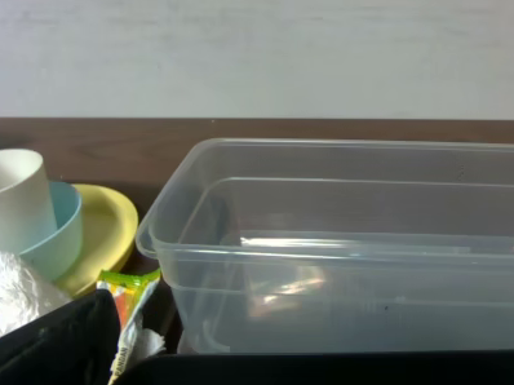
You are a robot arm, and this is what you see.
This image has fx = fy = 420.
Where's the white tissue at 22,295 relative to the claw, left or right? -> That's left.
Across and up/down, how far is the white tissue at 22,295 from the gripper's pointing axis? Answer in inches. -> Shift 7 inches left and 4 inches down.
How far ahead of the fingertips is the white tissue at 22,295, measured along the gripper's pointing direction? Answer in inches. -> Around 5 inches forward.
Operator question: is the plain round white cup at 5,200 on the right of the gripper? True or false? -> false
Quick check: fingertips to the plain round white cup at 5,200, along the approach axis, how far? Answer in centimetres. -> 18 centimetres more.
